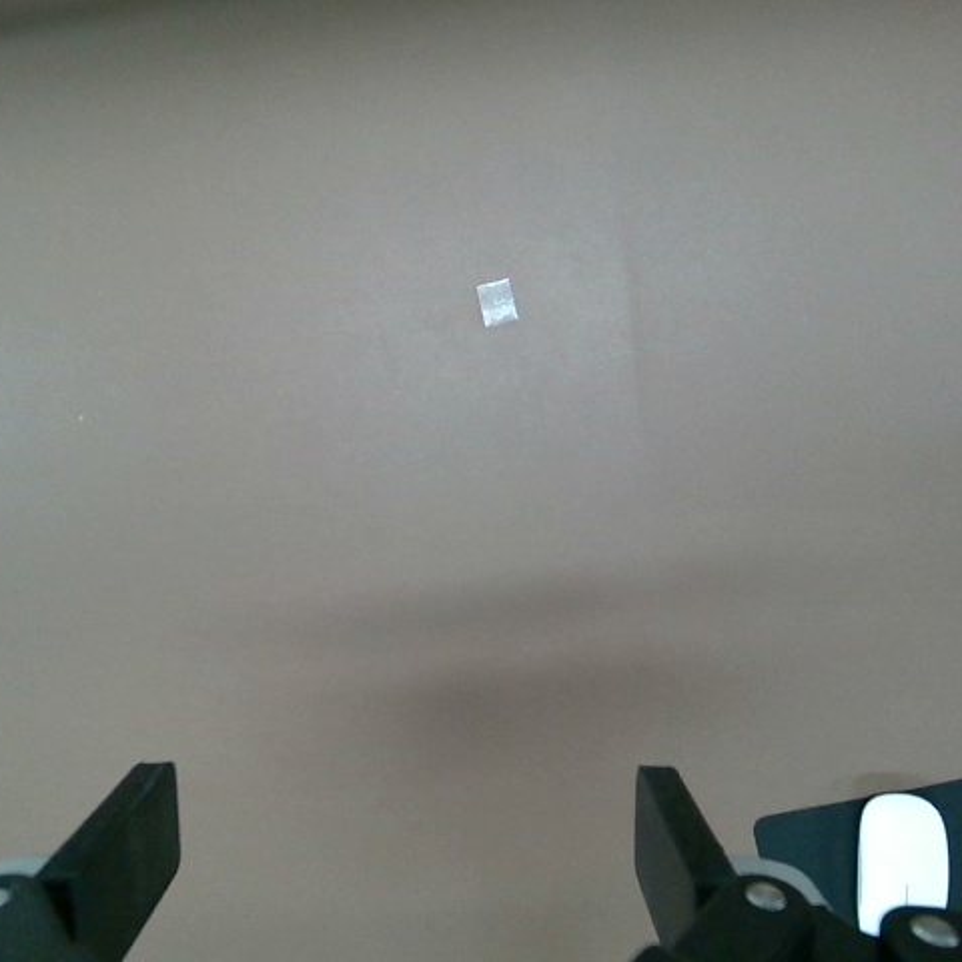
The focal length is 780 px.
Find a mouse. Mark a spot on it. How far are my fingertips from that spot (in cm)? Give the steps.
Where the fingertips would meet: pixel (408, 783), depth ≈ 16.4 cm
Mouse: pixel (904, 850), depth ≈ 53.5 cm
Ahead = object depth - fingertip depth = 53.5 - 16.4 = 37.1 cm
Right of the fingertips ≈ 32.1 cm
Down from the fingertips ≈ 18.9 cm
Total distance = sqrt(ahead^2 + right^2 + down^2) = sqrt(37.1^2 + 32.1^2 + 18.9^2) = 52.6 cm
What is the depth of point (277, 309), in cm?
56.7
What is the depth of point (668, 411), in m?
0.547
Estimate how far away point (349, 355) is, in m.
0.565
